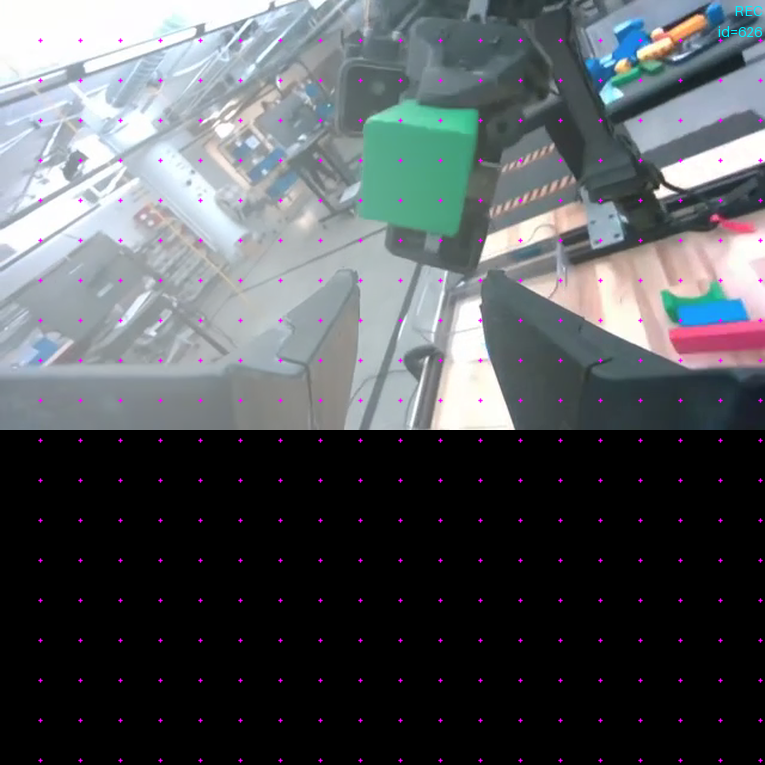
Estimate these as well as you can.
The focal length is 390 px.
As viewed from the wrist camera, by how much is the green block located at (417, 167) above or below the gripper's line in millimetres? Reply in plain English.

I'd say 33 millimeters up.

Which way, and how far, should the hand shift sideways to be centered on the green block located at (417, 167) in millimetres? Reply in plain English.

2 millimeters to the left or so.

